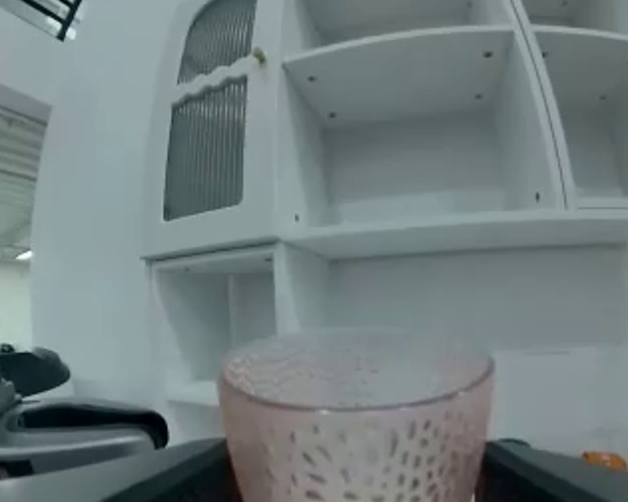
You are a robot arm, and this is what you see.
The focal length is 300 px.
<question>Tell me if the cup at (357,475) is beyond 30 millimeters from the camera. (Y/N)</question>
<answer>Y</answer>
<question>What is the depth value of the spot at (351,84)? Tell me briefly.</question>
<answer>559 millimeters or so.</answer>
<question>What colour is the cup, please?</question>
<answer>Pale pink.</answer>
<question>How far is the spot at (250,158) from me, looking through this camera? Tell me briefly.</question>
<answer>Around 478 millimeters.</answer>
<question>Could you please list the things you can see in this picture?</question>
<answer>A textured translucent cup, a shelving unit with a ribbed-panel door, a wall, and some dark and grey mechanical parts.</answer>
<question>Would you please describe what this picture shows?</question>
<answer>A patterned, see-through cup is held up close to the camera in front of a mostly empty white shelving unit, with dark and grey equipment at the lower left.</answer>
